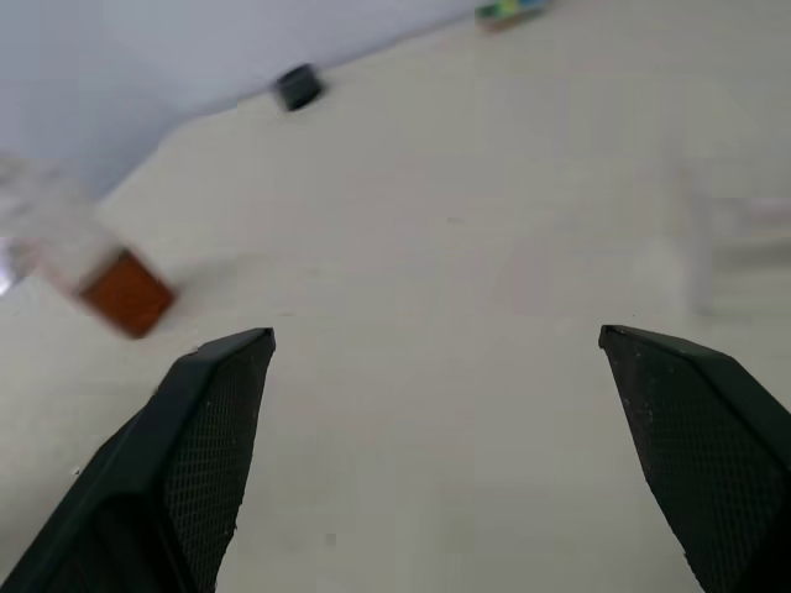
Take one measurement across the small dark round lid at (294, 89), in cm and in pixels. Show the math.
Real size ≈ 5.1 cm
Endpoints: (280, 98), (315, 78)
Size in pixels = √((315 − 280)² + (98 − 78)²) = 40 px
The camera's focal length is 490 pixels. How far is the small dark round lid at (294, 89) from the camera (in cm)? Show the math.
Distance = focal length × real size ÷ size in pixels = 490 × 5.1 ÷ 40 = 62.5 cm
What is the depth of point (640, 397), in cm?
8.8
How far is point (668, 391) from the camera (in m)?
0.079
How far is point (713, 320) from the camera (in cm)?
19.2
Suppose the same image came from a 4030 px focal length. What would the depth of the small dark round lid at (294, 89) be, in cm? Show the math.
Distance = focal length × real size ÷ size in pixels = 4030 × 5.1 ÷ 40 = 513.8 cm
